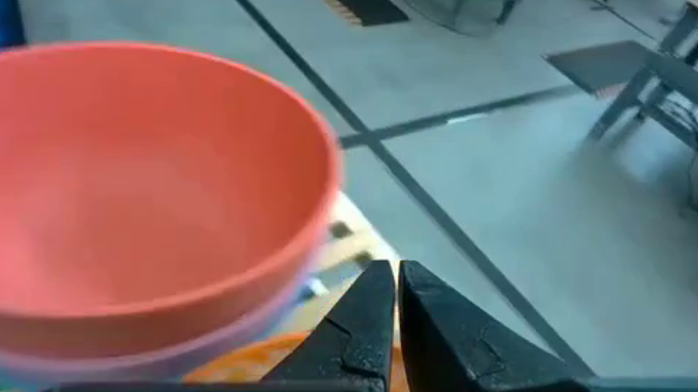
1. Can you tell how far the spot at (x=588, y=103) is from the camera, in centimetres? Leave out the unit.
265.4
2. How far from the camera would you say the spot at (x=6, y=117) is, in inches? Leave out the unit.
7.4
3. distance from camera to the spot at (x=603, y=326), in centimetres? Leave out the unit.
153.0
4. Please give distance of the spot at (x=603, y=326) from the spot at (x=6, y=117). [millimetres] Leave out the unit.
1729
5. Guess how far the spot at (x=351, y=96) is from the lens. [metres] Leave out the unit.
2.075
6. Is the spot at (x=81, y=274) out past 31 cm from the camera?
No.
